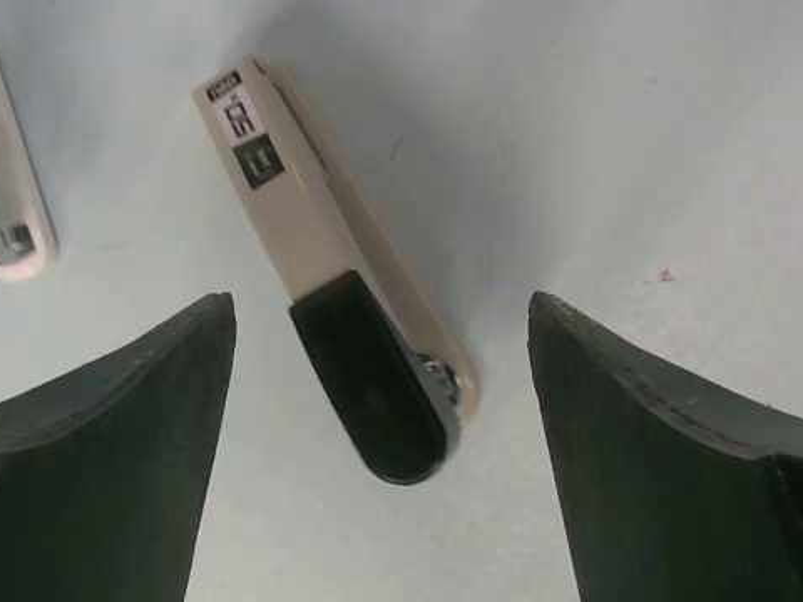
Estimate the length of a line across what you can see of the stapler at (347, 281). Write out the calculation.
Physical size ≈ 13.9 cm
Opposite edges: (234, 67), (443, 461)
Apparent size = √((443 − 234)² + (461 − 67)²) = 446 px
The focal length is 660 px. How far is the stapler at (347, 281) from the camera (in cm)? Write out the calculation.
Depth = focal length × physical size ÷ apparent size = 660 × 13.9 ÷ 446 = 20.6 cm
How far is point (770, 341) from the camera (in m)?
0.219
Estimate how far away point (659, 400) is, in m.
0.084
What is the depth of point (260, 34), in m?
0.247
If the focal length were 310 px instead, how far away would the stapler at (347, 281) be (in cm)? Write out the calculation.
Depth = focal length × physical size ÷ apparent size = 310 × 13.9 ÷ 446 = 9.7 cm
